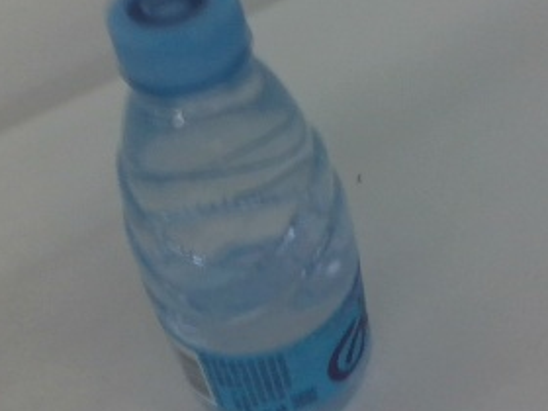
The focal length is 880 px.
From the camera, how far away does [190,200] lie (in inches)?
8.32

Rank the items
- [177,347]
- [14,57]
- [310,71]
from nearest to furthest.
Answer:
[177,347]
[310,71]
[14,57]

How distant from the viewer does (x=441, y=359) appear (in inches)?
11.85

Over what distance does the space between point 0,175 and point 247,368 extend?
0.653 feet

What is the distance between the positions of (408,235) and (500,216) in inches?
1.40

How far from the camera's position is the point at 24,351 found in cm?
33.9

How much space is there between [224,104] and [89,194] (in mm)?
200

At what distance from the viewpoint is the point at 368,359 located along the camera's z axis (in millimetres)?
303

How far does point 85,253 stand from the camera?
364 millimetres

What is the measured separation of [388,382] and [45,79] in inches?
10.65

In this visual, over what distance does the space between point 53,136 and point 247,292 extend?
0.21 m

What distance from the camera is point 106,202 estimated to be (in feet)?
1.25

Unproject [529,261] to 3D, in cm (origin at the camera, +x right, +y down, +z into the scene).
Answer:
(9.2, 2.0, 31.8)

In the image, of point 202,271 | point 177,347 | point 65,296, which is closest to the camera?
point 202,271

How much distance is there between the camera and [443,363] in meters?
0.30

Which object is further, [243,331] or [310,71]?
[310,71]

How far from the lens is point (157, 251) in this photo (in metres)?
0.23

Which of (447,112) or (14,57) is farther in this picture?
(14,57)

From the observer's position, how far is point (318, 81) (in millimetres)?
403

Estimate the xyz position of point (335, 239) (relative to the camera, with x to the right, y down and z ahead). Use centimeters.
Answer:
(1.7, 0.9, 24.6)

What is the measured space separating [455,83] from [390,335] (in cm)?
12.9

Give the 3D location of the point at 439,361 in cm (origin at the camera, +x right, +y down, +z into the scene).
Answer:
(5.6, 5.2, 30.1)

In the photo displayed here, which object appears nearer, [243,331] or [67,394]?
[243,331]
